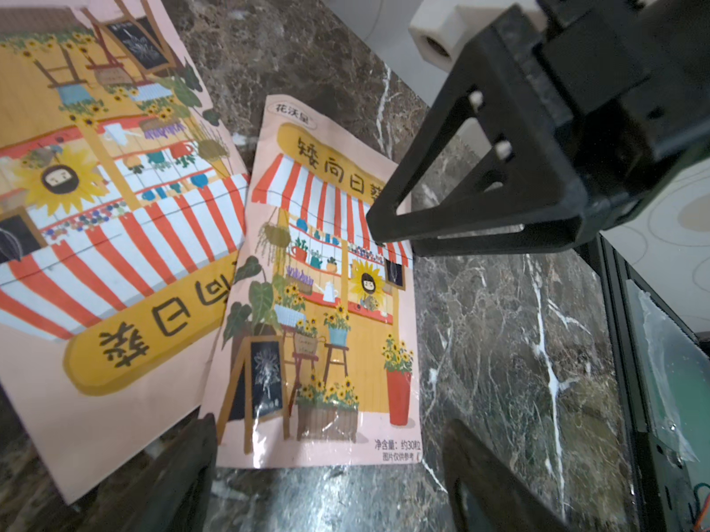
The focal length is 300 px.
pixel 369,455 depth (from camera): 14 cm
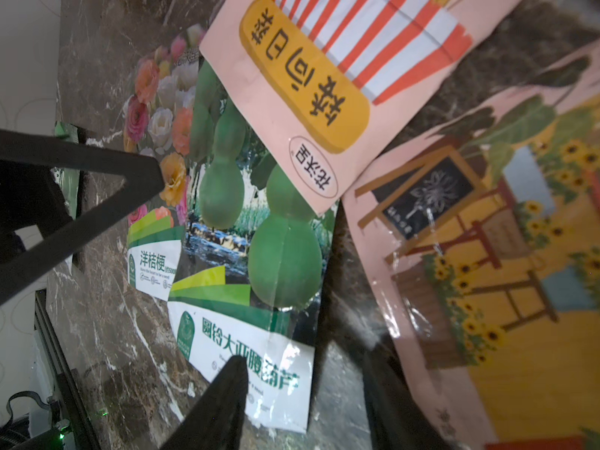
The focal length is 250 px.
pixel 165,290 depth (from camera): 19 cm
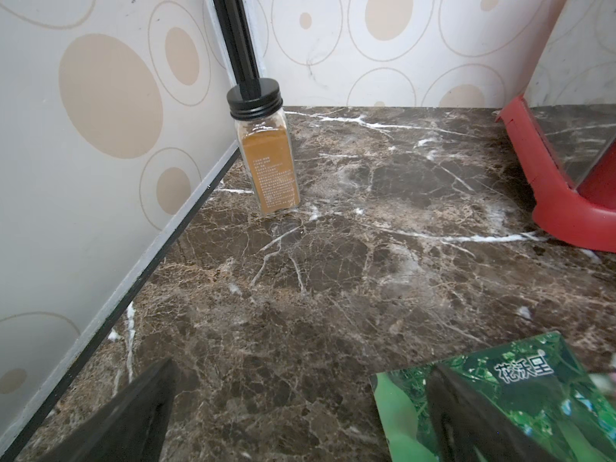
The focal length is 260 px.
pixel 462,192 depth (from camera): 25 cm
